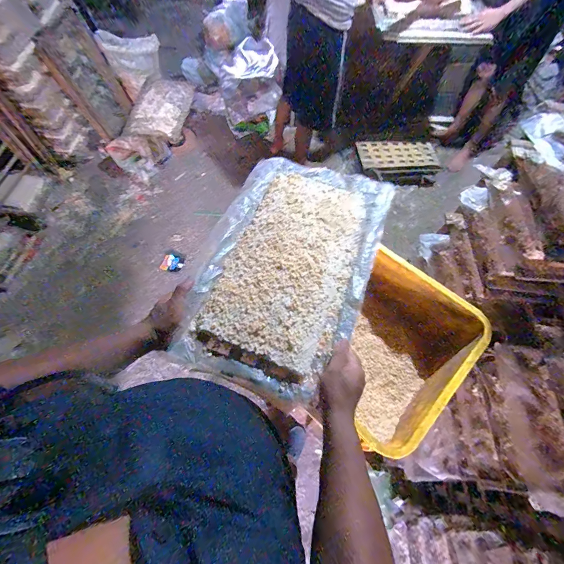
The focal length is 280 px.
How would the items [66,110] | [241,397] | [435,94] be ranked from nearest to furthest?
[241,397], [66,110], [435,94]

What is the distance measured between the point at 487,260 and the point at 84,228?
196.9 cm

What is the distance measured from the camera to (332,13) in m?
1.198

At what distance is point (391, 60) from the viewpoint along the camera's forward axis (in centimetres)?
164.8

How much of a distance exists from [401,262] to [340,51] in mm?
1280

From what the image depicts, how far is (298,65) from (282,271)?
1.501 meters

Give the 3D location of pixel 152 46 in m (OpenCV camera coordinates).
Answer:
(-0.835, -1.513, 1.833)

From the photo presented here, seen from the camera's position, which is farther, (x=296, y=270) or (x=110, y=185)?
(x=110, y=185)

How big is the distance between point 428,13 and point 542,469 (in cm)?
187.1

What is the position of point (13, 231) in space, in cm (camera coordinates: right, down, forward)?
(-138.4, -25.8, 146.6)

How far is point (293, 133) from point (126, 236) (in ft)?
4.245

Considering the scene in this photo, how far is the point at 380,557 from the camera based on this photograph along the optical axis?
357 mm

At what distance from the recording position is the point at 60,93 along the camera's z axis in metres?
1.655

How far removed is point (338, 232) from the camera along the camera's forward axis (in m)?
0.617

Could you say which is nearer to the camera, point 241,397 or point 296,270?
point 241,397

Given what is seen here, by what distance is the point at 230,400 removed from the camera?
1.663 ft

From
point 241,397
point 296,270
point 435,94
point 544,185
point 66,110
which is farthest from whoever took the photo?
point 435,94

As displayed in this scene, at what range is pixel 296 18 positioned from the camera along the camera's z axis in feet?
4.353

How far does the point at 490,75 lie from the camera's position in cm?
183.7

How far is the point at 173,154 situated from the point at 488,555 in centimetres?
236.1

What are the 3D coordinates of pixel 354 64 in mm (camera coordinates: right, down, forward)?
(404, -1210, 1583)

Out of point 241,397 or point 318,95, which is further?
point 318,95

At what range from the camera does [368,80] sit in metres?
1.719
